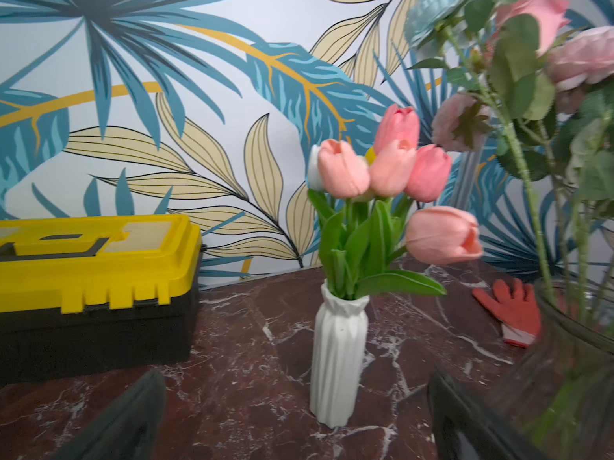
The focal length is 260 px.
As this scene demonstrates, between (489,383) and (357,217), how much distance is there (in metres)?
0.38

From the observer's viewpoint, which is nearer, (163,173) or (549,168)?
(549,168)

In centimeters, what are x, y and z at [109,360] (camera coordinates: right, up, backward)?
(-28.8, -17.8, -37.2)

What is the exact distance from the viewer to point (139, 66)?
422 millimetres

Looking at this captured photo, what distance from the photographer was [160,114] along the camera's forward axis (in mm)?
458

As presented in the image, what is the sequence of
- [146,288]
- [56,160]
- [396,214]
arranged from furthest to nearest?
[56,160], [146,288], [396,214]

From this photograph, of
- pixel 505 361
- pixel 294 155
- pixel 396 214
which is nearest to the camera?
pixel 396 214

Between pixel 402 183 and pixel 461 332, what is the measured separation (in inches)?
16.83

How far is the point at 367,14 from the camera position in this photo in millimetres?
561

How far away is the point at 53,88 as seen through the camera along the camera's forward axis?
385 mm

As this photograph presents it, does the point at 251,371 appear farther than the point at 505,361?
No

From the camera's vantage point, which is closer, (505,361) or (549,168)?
(549,168)

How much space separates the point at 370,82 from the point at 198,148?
16.35 inches

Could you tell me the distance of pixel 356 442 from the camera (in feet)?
1.09

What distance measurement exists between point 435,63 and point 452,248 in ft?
0.71

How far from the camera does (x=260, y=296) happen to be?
563 mm

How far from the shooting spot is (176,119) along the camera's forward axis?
47.2cm

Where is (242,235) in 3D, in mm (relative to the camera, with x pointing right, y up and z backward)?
(-151, -12, -609)

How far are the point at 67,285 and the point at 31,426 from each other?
0.17 meters

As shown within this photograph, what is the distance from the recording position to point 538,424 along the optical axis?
0.873ft

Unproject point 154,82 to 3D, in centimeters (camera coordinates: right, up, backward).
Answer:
(-26.1, 23.8, -43.9)

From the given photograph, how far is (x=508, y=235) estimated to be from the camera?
767 mm

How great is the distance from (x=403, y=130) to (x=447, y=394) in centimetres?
19.3
